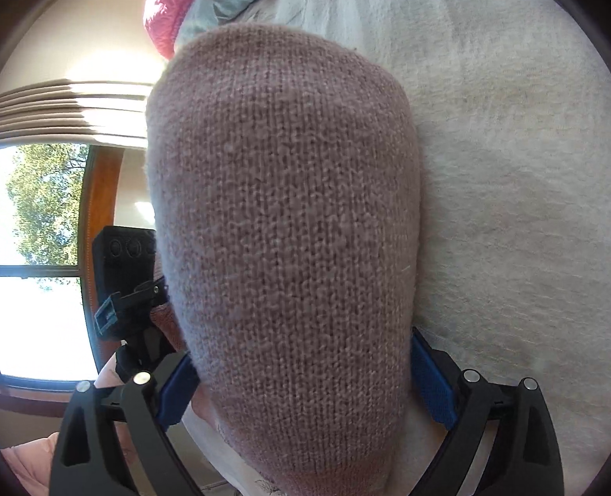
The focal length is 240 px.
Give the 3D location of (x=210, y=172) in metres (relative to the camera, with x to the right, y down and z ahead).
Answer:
(-0.027, -0.022, 0.063)

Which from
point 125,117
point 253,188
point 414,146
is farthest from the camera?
point 125,117

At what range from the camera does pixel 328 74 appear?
0.063 metres

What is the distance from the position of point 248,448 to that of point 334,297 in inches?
3.11

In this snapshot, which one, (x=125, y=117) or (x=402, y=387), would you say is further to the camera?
(x=125, y=117)

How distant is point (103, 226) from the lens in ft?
2.663

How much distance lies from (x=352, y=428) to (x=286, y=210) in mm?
82

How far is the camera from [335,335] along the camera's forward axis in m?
0.068

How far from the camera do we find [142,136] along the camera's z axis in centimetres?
76.7

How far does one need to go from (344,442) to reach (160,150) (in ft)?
0.420

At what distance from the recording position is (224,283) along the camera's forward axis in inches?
2.63

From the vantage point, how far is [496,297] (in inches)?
2.54

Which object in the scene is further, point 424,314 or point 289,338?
point 424,314

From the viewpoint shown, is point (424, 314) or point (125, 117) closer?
point (424, 314)

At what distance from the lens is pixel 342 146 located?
0.065 meters

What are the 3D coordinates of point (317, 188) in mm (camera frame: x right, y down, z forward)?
(3, -17, 65)

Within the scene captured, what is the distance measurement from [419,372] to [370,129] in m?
0.095

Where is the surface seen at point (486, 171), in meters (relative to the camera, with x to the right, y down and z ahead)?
(0.068, -0.030, 0.068)

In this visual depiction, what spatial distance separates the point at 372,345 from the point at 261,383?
0.039 metres

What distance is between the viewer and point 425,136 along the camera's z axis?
0.291 feet

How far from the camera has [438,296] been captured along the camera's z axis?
85 millimetres

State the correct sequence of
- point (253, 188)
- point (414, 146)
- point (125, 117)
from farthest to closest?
1. point (125, 117)
2. point (414, 146)
3. point (253, 188)

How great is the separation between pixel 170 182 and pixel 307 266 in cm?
5.1
